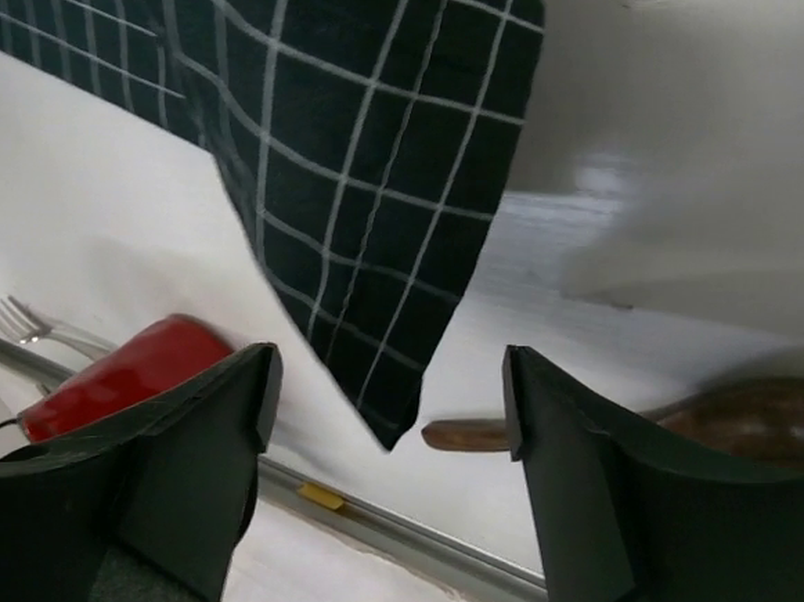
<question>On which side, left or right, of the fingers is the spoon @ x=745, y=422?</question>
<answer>Right</answer>
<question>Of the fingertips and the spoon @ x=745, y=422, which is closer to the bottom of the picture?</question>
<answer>The spoon @ x=745, y=422</answer>
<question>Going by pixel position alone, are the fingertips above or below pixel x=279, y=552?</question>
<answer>Above</answer>
